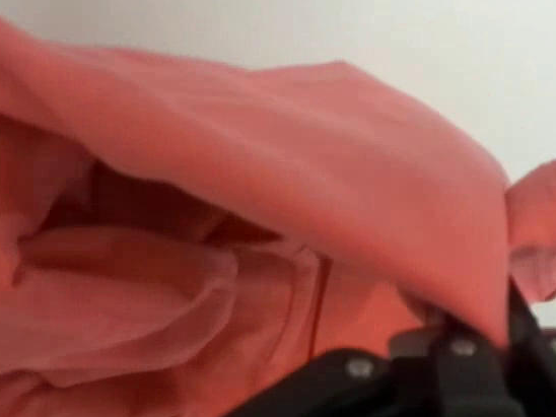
<question>From where this photo was taken, how far away is the surface at (486, 355) in inches? Just the number.</question>
<answer>4.9</answer>
<question>The surface at (530, 211) and the surface at (91, 13): which is further from the camera?</question>
<answer>surface at (91, 13)</answer>
<question>Let me know the depth of the surface at (425, 67). Use inches. Just the number.</question>
<answer>12.6</answer>
<question>I need the depth offset of the surface at (545, 71) relative to the surface at (551, 232), please. Use inches. Just the number.</question>
<answer>7.0</answer>
<question>Using depth, how far is the surface at (530, 211) from the surface at (545, 71) in inches? Just the number.</question>
<answer>7.9</answer>
